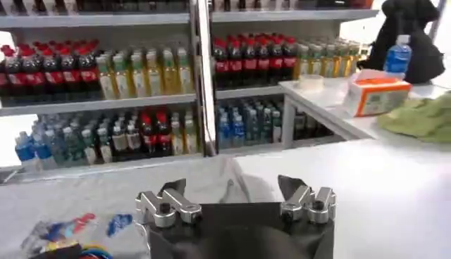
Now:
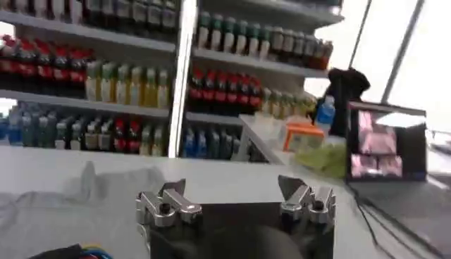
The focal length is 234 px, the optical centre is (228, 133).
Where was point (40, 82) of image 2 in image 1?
[52, 90]
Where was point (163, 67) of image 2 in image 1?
[180, 44]
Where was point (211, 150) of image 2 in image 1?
[250, 128]
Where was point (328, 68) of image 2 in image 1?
[378, 2]
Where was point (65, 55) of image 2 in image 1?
[70, 54]
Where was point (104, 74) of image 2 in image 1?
[117, 66]
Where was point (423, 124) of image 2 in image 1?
out of view
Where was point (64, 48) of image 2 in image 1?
[66, 46]
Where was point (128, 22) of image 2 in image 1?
out of view
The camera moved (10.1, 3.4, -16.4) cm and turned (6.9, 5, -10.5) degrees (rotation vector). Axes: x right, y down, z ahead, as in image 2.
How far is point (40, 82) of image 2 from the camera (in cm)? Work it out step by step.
In image 1: (52, 90)
Lens distortion: small
Corrected for the turn = (52, 90) rotated by (-6.9, -5, 10.5) degrees = (32, 82)
Parallax in x = 32 − 40 = -8 px, too small to triangulate
Depth ≈ 118.6 cm
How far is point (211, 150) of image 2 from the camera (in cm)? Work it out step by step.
In image 1: (250, 128)
Lens distortion: small
Corrected for the turn = (250, 128) rotated by (-6.9, -5, 10.5) degrees = (228, 158)
Parallax in x = 228 − 211 = 17 px
Pixels from centre = 228 − 228 = 0 px
Depth = (focal length × move right − pixels from centre × move ahead) / parallax = (234 × 10.1 − 0 × (-16.4)) / 17 = (2363.4 − 0) / 17 = 2363.4 / 17 = 139.0 cm
